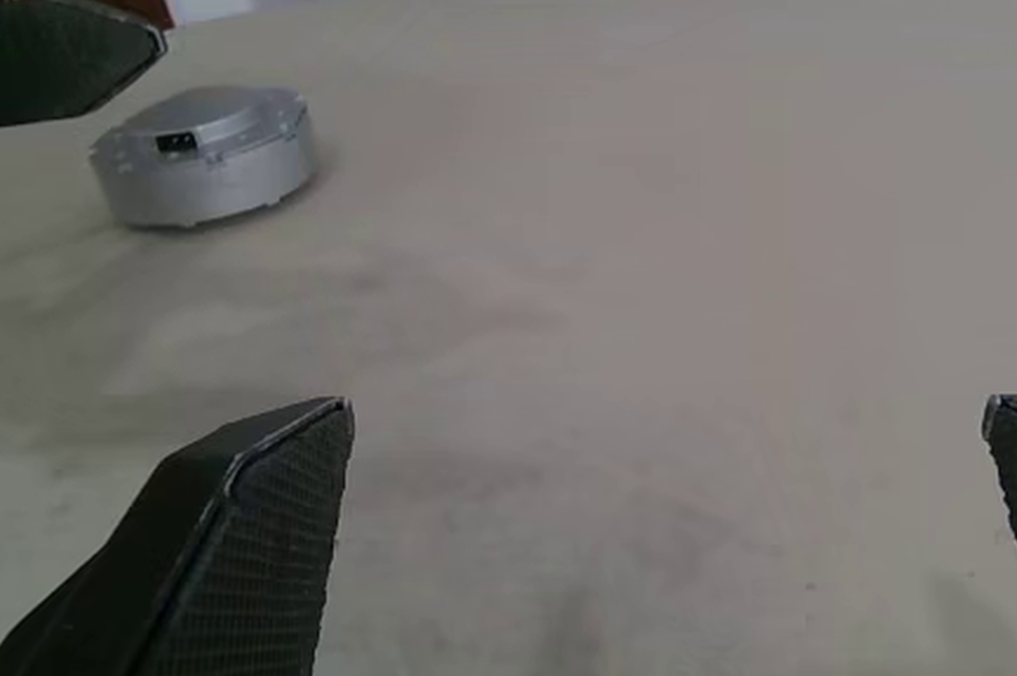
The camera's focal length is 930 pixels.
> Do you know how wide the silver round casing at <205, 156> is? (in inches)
I'd put it at 4 in.
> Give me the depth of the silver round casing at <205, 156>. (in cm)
Close to 38 cm.
